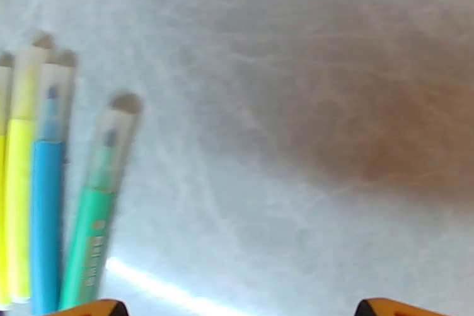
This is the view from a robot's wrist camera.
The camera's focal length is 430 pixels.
**Question:** Pushing it away from the image centre, which direction does the translucent pen cap located at 54,96 go: right or left?
**Answer:** Left.

**Question:** Would a sideways shift to the camera's right take the gripper toward or away from the translucent pen cap located at 54,96?
**Answer:** Away from.

